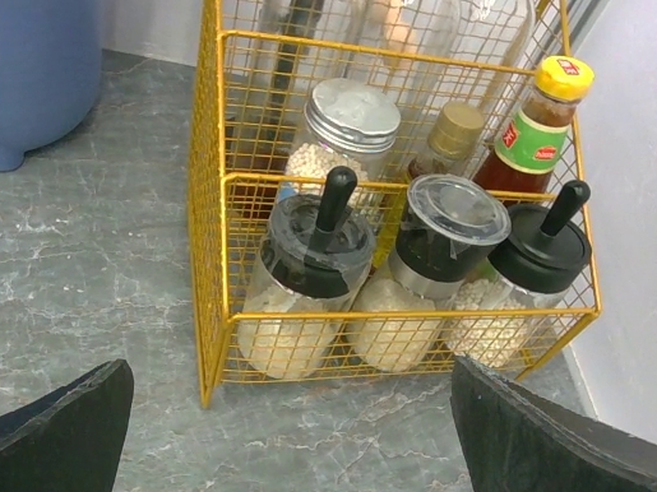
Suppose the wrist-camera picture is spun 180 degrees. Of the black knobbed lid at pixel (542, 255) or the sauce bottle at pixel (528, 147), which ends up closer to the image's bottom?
the sauce bottle
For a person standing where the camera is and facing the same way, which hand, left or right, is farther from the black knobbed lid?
left
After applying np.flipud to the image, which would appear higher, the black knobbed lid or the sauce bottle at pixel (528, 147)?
the black knobbed lid
